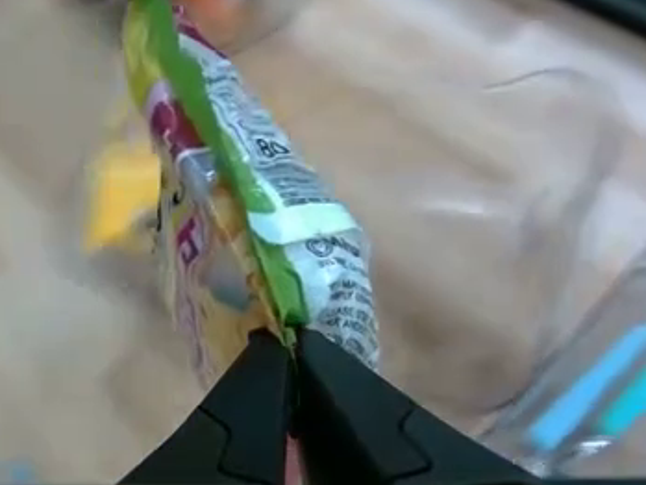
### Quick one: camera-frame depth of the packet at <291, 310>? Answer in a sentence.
Looking through the camera, the packet at <291, 310> is about 10.1 cm away.

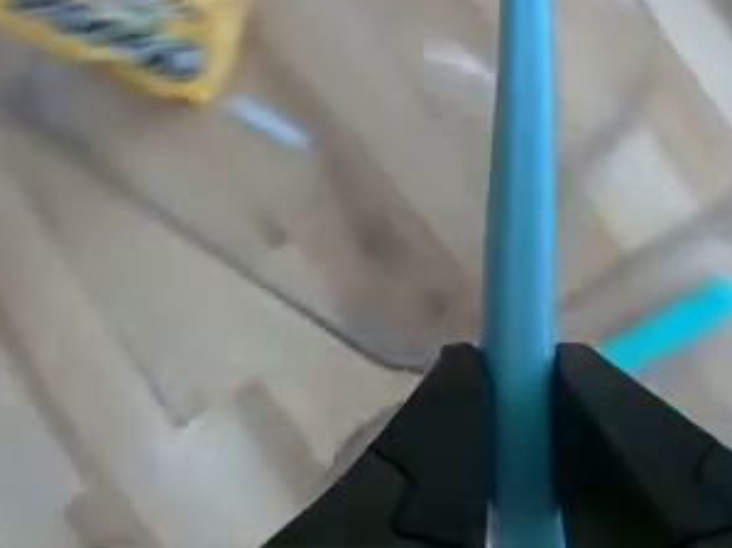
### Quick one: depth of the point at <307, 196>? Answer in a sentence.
Looking through the camera, the point at <307, 196> is about 38.2 cm away.

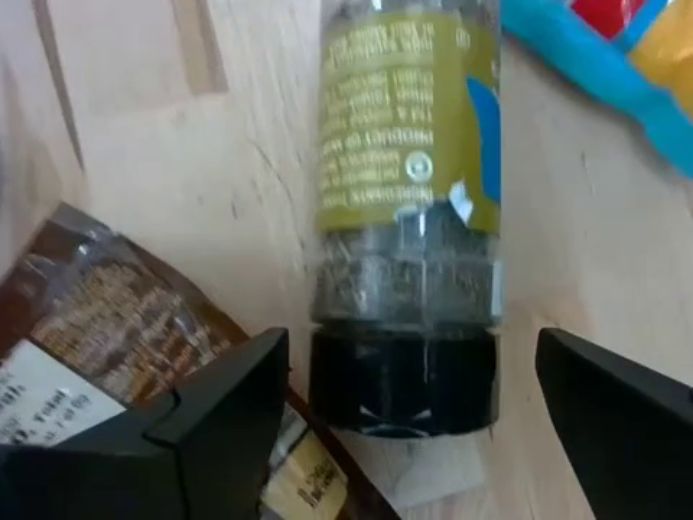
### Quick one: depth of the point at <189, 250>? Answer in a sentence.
Looking through the camera, the point at <189, 250> is about 13.4 cm away.

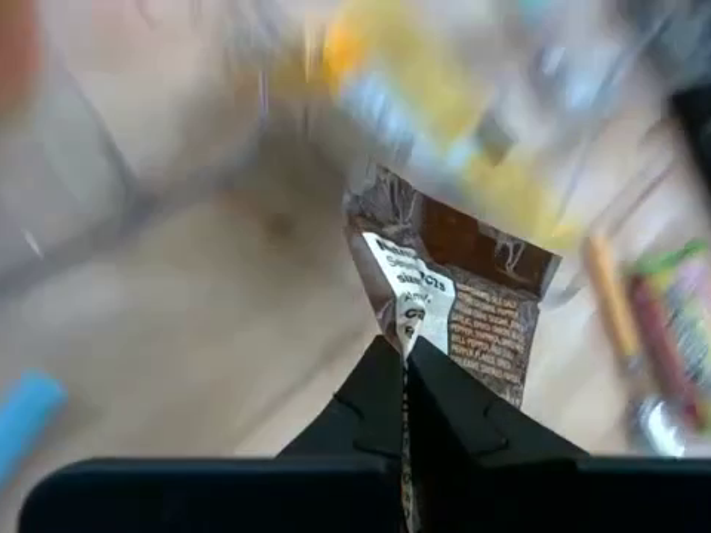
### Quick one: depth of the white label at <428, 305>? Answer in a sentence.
Looking through the camera, the white label at <428, 305> is about 11.3 cm away.

